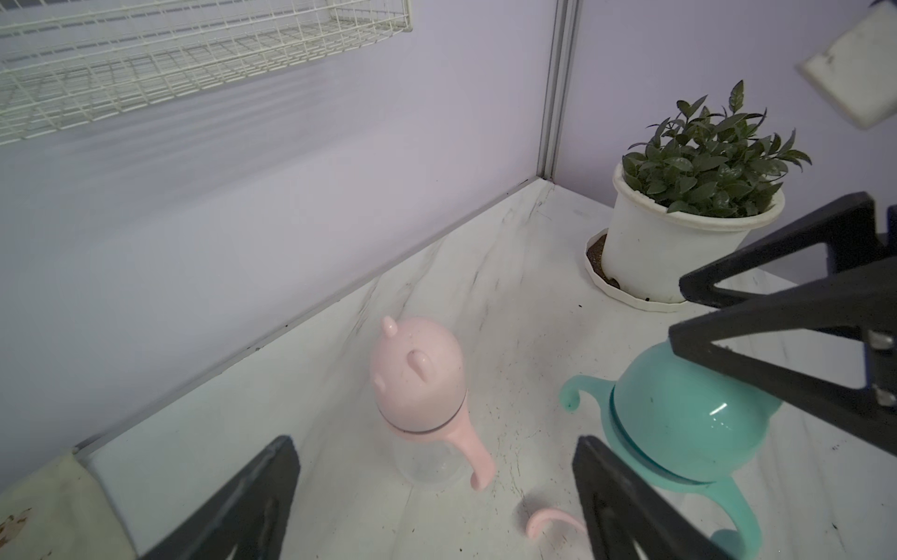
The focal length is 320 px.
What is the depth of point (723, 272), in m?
0.178
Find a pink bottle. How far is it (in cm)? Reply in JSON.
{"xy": [418, 381], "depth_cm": 19.1}
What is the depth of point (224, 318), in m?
0.423
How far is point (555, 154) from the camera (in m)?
0.711
